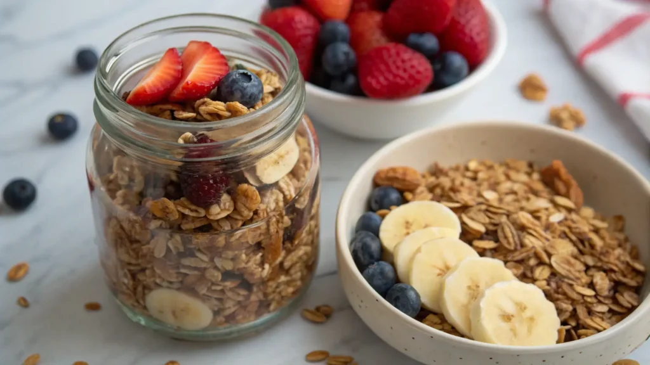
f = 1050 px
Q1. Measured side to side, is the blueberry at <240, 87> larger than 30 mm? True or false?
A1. false

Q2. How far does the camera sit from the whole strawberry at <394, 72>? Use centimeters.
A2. Around 45.4 cm.

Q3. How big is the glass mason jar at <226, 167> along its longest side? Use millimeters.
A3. Roughly 119 mm.

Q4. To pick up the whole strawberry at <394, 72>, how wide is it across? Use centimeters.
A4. It measures about 3.2 cm.

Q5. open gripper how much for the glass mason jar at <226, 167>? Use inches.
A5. I'd put it at 3.3 in.

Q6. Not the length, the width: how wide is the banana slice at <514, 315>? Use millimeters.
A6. Around 33 mm, I'd say.

